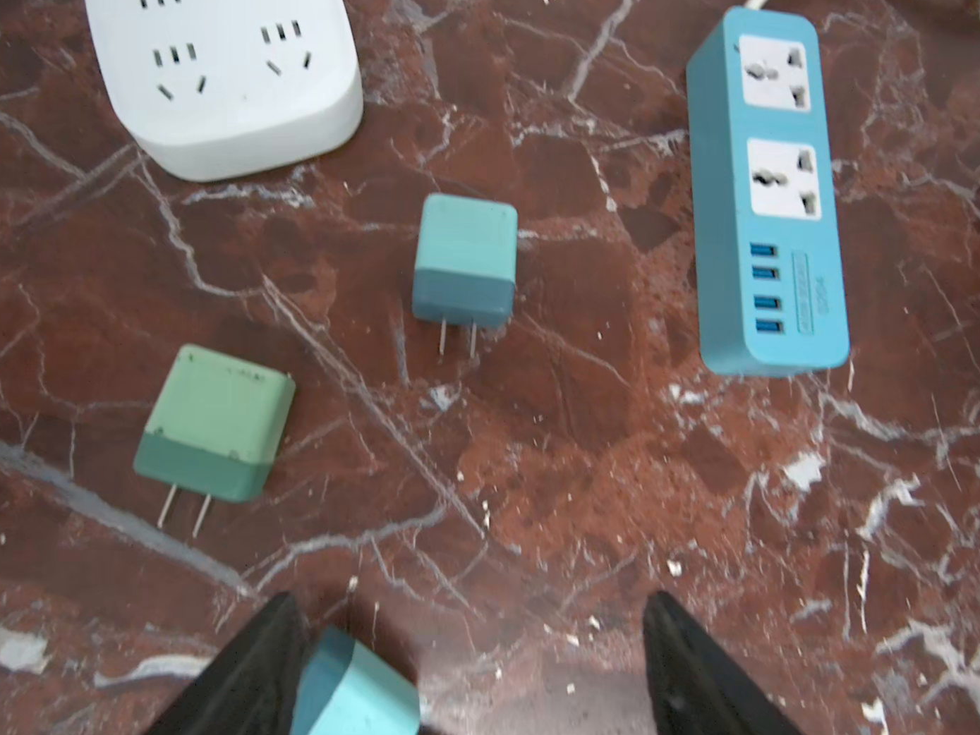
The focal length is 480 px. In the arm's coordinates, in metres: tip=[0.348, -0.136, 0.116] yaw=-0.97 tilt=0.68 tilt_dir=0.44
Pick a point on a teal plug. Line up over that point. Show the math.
Teal plug: at (468, 231)
Spot straight below the gripper: (434, 536)
Error right in the image ≈ 0.011 m
Error up in the image ≈ 0.115 m
Image right, in the arm's axes = (cos(yaw), sin(yaw)) = (cos(-0.97), sin(-0.97)) = (0.565, -0.825)
Image up, in the arm's axes = (-sin(yaw), cos(yaw)) = (0.825, 0.565)
Move = error right * image right + error up * image up = 0.011 * (0.565, -0.825) + 0.115 * (0.825, 0.565) = (0.101, 0.056) m
Goal = tip + move = (0.348, -0.136) + (0.101, 0.056) = (0.449, -0.080) m
Length of the move = sqrt(0.101^2 + 0.056^2) = 0.115 m
Lined up before moving (within 0.02 m)? 0.115 >= 0.02, so no
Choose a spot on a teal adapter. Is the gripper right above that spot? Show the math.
Teal adapter: at (765, 209)
Spot straight below the gripper: (434, 536)
Error right in the image ≈ 0.141 m
Error up in the image ≈ 0.129 m
Image right, in the arm's axes = (cos(yaw), sin(yaw)) = (cos(-0.97), sin(-0.97)) = (0.565, -0.825)
Image up, in the arm's axes = (-sin(yaw), cos(yaw)) = (0.825, 0.565)
Move = error right * image right + error up * image up = 0.141 * (0.565, -0.825) + 0.129 * (0.825, 0.565) = (0.186, -0.043) m
Goal = tip + move = (0.348, -0.136) + (0.186, -0.043) = (0.534, -0.179) m
Length of the move = sqrt(0.186^2 + (-0.043)^2) = 0.191 m
Lined up (within 0.02 m)? 0.191 >= 0.02, so no
